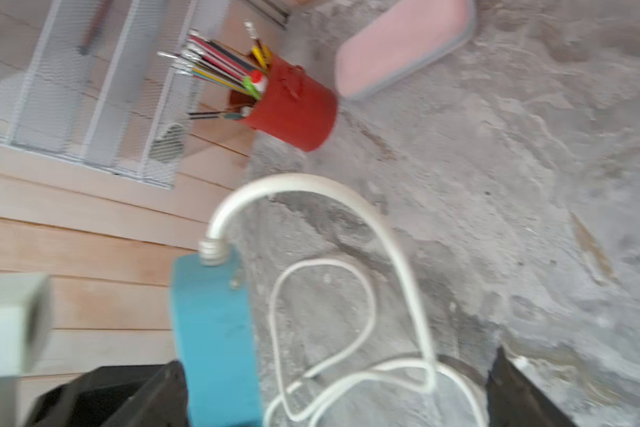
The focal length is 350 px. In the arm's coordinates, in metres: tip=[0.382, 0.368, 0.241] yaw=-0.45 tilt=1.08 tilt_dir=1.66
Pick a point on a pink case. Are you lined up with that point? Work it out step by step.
Pink case: at (429, 25)
Going straight down, the gripper lands at: (566, 356)
Gap right in the picture ~ -0.053 m
Gap up in the picture ~ 0.283 m
Picture right, in the arm's axes = (cos(yaw), sin(yaw)) = (cos(-0.45), sin(-0.45)) = (0.900, -0.435)
Picture up, in the arm's axes = (-sin(yaw), cos(yaw)) = (0.435, 0.900)
Move = gap right * picture right + gap up * picture up = -0.053 * (0.900, -0.435) + 0.283 * (0.435, 0.900) = (0.075, 0.278) m
New position = tip + move = (0.382, 0.368) + (0.075, 0.278) = (0.457, 0.646) m
Length of the move = sqrt(0.075**2 + 0.278**2) = 0.288 m
Lined up (within 0.02 m)? 0.288 >= 0.02, so no
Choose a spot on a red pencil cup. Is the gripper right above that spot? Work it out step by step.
Red pencil cup: at (294, 109)
Going straight down, the gripper lands at: (566, 356)
Gap right in the picture ~ -0.231 m
Gap up in the picture ~ 0.256 m
Picture right, in the arm's axes = (cos(yaw), sin(yaw)) = (cos(-0.45), sin(-0.45)) = (0.900, -0.435)
Picture up, in the arm's axes = (-sin(yaw), cos(yaw)) = (0.435, 0.900)
Move = gap right * picture right + gap up * picture up = -0.231 * (0.900, -0.435) + 0.256 * (0.435, 0.900) = (-0.097, 0.331) m
New position = tip + move = (0.382, 0.368) + (-0.097, 0.331) = (0.285, 0.699) m
Length of the move = sqrt((-0.097)**2 + 0.331**2) = 0.345 m
Lined up (within 0.02 m)? 0.345 >= 0.02, so no
